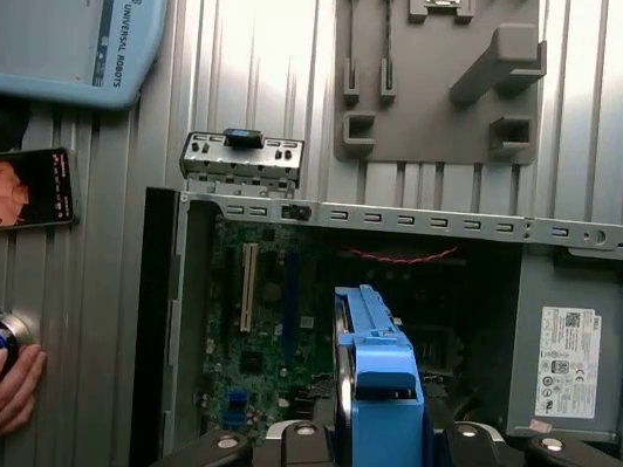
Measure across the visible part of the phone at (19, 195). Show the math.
Real size ≈ 7.4 cm
Opposite edges: (16, 153), (22, 226)
Apparent size = √((22 - 16)² + (226 - 153)²) = 73 px
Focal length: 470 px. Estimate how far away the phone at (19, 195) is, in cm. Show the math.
Distance from the camera = focal length · real size / apparent size = 470 · 7.4 / 73 = 47.6 cm
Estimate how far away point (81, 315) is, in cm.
47.9
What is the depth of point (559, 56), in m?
0.48
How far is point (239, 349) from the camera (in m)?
0.46
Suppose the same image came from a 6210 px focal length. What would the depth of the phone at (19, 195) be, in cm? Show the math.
Distance from the camera = focal length · real size / apparent size = 6210 · 7.4 / 73 = 629.5 cm
